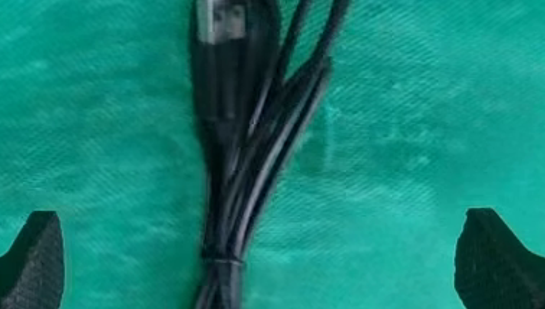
### Is distance camera to the USB plug at (219, 19) smaller than 12 cm?
No.

### Straight-line distance, the surface at (12, 160) to the USB plug at (219, 19)? I need it in cm. Number only.
6.9

### What is the true 3D distance from the surface at (317, 280) to the surface at (15, 163)? I need it in cm. Number only.
9.7

### Which has the larger distance to the camera, the surface at (368, 292) or the surface at (15, 163)?
surface at (368, 292)

### From the camera, how far is the surface at (95, 266)? I need it in cm. Number only.
18.3

### Range to the surface at (306, 65)? I need it in cm. Number only.
17.4

### How far is the surface at (95, 266) located from the surface at (368, 292)? I need it in cm. Number only.
8.6

